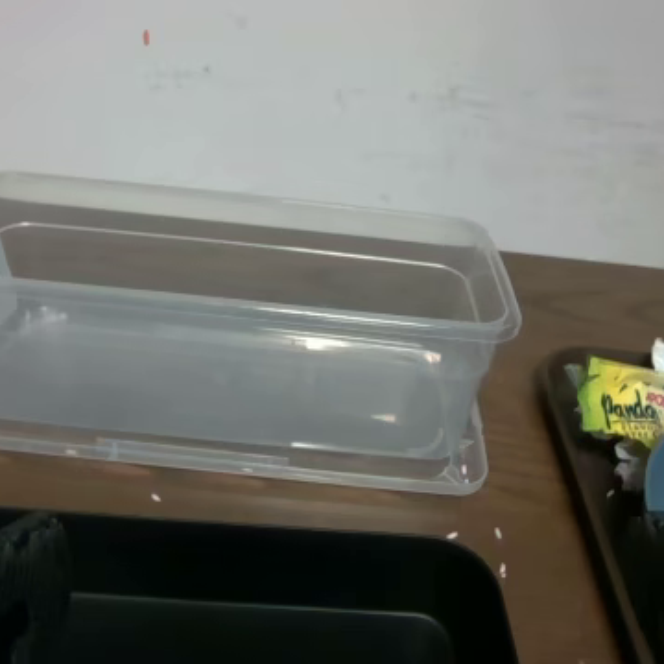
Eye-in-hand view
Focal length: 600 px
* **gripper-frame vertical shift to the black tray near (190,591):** Down 13.9 cm
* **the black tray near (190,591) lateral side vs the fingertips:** Left
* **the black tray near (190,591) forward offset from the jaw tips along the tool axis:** 11.0 cm
